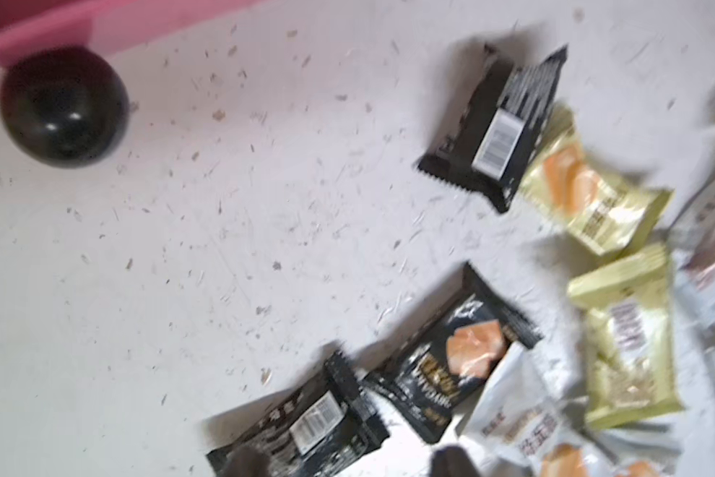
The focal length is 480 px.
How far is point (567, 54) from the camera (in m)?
0.234
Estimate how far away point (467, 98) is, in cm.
25.6
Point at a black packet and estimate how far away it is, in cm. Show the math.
Location: (432, 374)
Edges: (397, 409), (504, 299)
Size in the image = sqrt((504 - 397)**2 + (409 - 299)**2) = 153 px
Actual size ~ 7.7 cm
Distance from the camera = focal length * actual size / size in the image = 480 * 7.7 / 153 = 24.2 cm
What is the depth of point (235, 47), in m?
0.254
